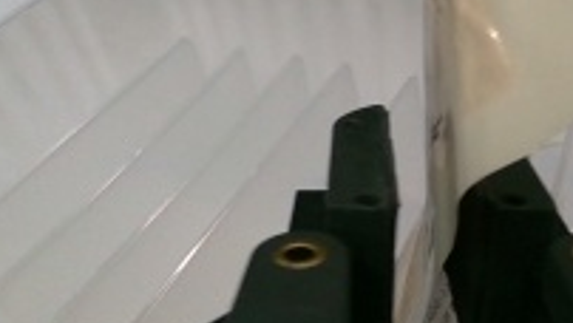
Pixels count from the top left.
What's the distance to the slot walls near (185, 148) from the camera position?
20.7 cm

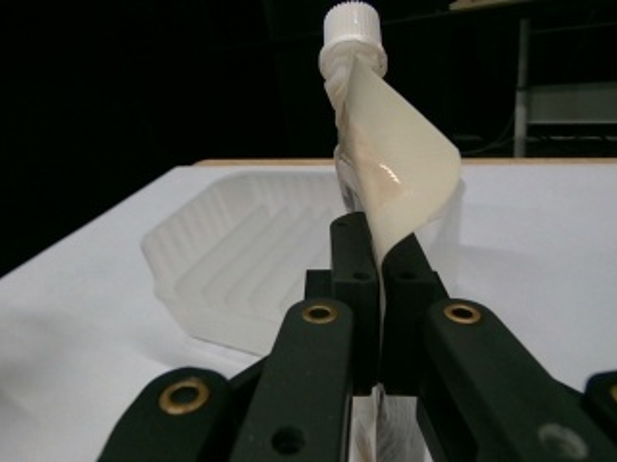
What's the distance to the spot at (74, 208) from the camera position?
125.3 cm

